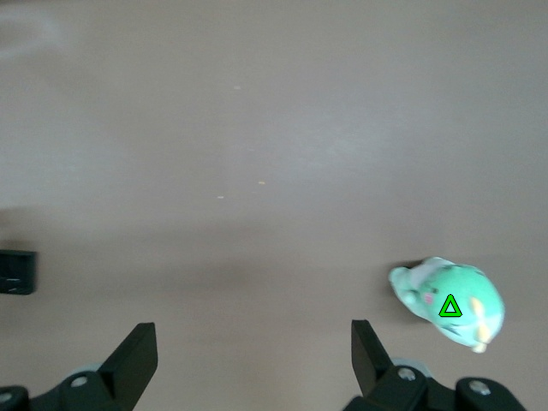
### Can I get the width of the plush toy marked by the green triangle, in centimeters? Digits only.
10.0

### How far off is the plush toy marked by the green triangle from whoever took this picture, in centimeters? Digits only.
44.7

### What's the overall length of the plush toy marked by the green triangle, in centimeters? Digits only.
15.7

